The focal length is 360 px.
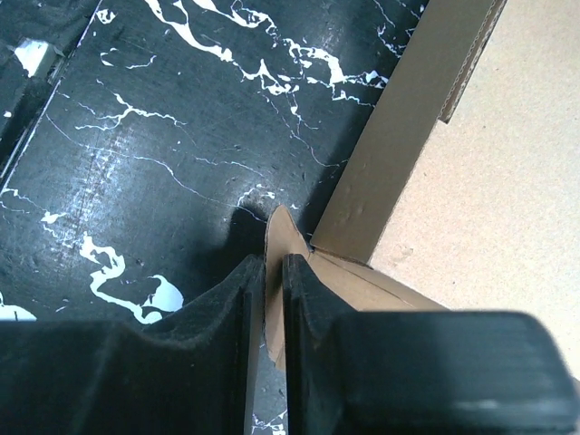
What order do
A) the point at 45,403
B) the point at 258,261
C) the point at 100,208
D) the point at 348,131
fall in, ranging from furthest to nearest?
the point at 348,131 > the point at 100,208 > the point at 258,261 > the point at 45,403

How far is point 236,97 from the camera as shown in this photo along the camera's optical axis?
0.559ft

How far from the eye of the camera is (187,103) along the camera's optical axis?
164mm

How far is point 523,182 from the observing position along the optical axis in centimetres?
14.4

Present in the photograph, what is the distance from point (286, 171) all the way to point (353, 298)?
71 mm

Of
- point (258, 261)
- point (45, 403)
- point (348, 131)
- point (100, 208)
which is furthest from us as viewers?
point (348, 131)

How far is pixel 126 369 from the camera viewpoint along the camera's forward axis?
3.7 cm

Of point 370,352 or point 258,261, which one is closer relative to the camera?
point 370,352

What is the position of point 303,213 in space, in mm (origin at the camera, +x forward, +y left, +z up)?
(183, -6, 4)

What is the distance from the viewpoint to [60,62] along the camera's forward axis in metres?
0.150

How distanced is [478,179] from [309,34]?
109 mm

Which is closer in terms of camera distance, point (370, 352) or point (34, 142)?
point (370, 352)

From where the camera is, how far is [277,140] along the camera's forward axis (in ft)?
0.582

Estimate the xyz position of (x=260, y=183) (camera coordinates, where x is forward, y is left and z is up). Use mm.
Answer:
(176, 15, 18)

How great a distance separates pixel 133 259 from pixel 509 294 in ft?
0.532

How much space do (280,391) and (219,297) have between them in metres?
0.113

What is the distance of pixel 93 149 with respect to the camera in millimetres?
154

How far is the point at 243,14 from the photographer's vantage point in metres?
0.170

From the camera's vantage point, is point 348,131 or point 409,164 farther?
point 348,131

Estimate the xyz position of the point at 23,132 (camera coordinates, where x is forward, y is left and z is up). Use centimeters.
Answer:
(14.7, 11.2, 3.7)

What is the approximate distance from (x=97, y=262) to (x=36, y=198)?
3.6cm

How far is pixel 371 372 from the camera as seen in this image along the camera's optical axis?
0.035 metres

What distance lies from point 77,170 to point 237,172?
69 mm
